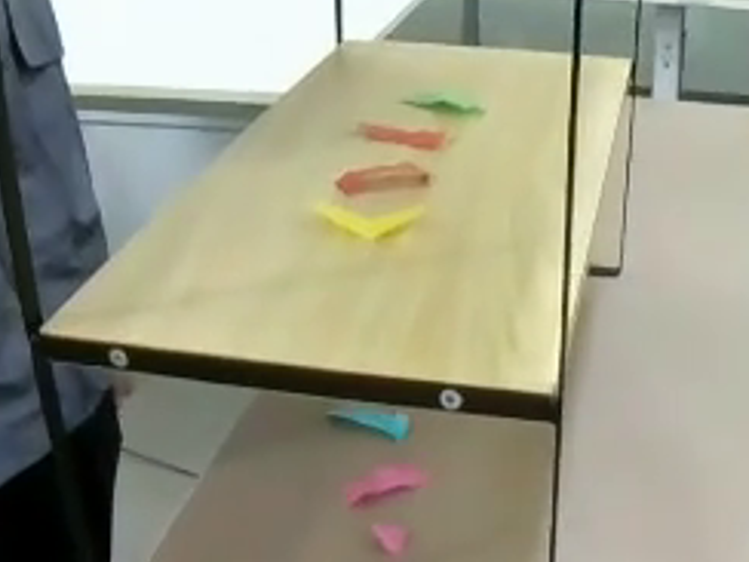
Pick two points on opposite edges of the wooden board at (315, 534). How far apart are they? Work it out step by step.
Real size ≈ 19.0 cm
Edge pixels: (177, 519), (546, 559)
Size in pixels = √((546 − 177)² + (559 − 519)²) = 371 px
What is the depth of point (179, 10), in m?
1.511
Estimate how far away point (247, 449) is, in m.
0.607
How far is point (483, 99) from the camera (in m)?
0.637
